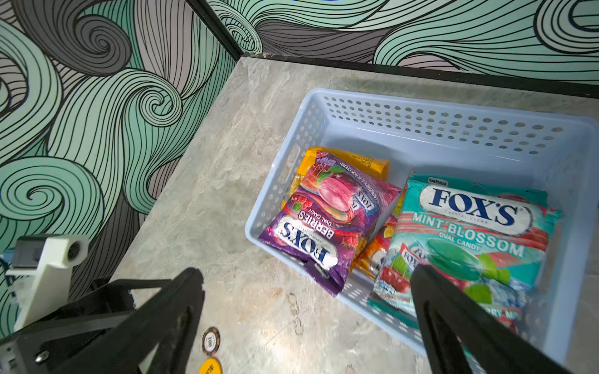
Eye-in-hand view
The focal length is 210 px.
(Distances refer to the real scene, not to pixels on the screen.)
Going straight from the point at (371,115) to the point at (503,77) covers 7.9 in.
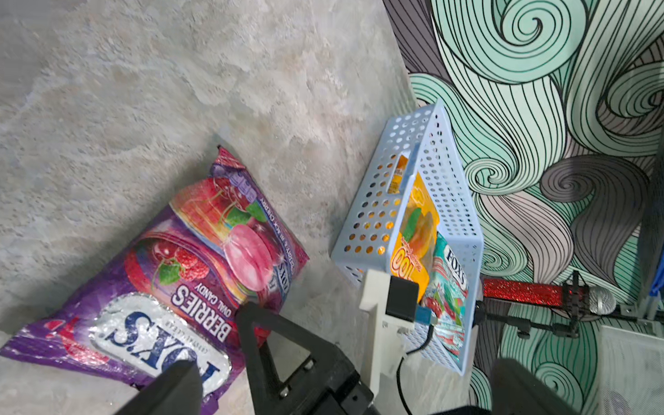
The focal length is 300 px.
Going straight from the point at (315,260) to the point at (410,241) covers 5.0 in.
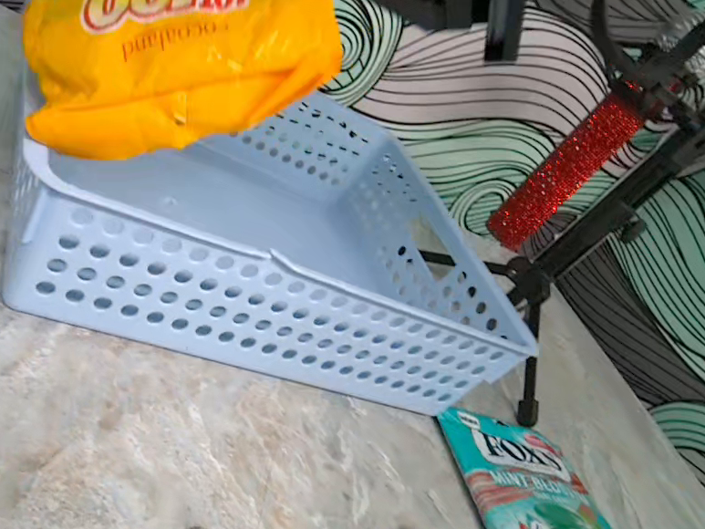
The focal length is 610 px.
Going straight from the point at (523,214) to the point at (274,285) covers 15.2 in.
